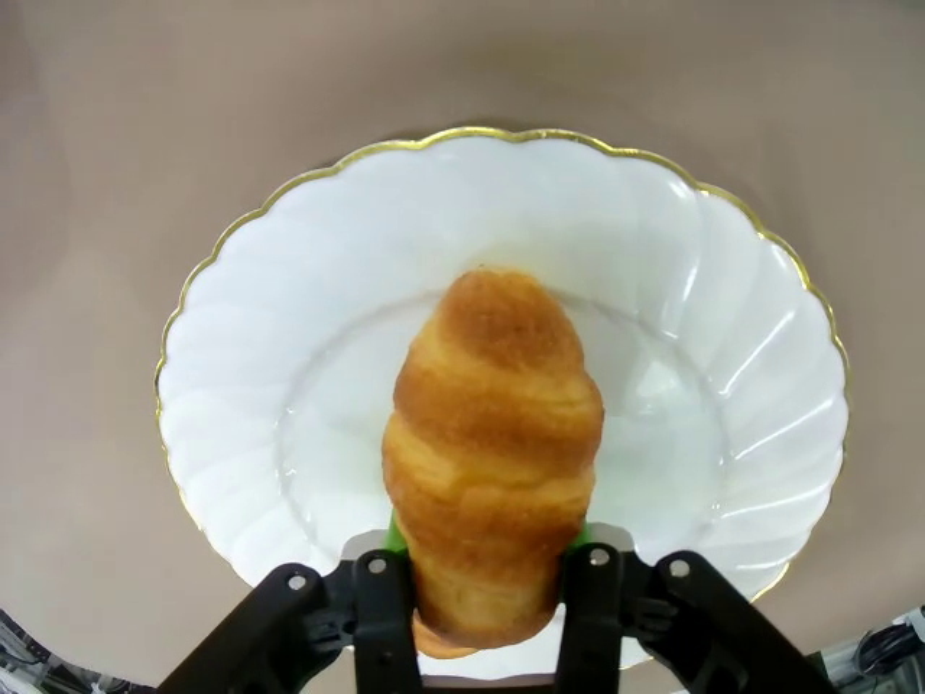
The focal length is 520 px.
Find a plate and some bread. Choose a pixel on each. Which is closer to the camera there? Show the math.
Plate: at (276, 320), depth ~ 12.8 cm
Bread: at (492, 407), depth ~ 10.2 cm
Comparison: 10.2 < 12.8
Closer to the camera: bread
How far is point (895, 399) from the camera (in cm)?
13.3
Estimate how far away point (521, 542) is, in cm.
10.0
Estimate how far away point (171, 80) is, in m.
0.108
